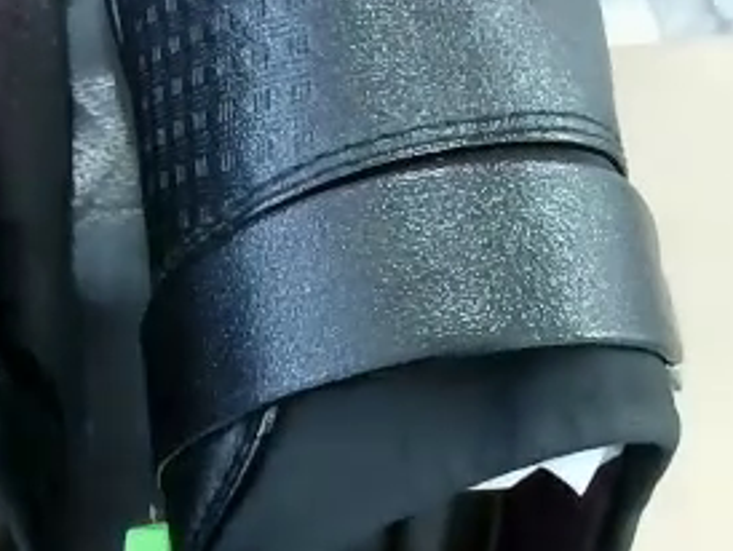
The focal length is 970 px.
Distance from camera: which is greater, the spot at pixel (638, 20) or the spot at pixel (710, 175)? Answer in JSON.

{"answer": "spot at pixel (638, 20)"}

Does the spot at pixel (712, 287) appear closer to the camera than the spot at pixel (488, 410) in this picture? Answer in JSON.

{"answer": false}

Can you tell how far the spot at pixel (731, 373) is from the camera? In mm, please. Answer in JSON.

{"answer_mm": 371}

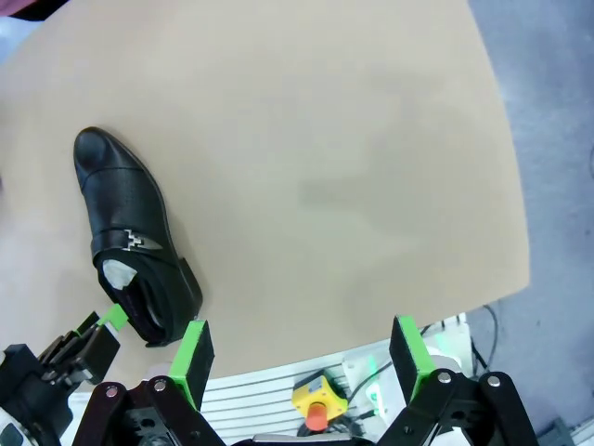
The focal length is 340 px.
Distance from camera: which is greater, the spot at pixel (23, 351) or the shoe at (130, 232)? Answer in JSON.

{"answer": "shoe at (130, 232)"}

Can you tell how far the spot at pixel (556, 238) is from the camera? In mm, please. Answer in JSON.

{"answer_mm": 1250}

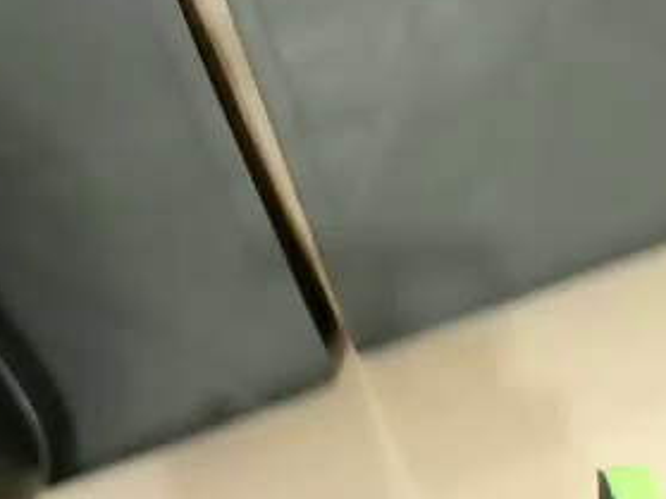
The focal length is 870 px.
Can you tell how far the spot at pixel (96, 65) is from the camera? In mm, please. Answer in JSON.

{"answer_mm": 278}

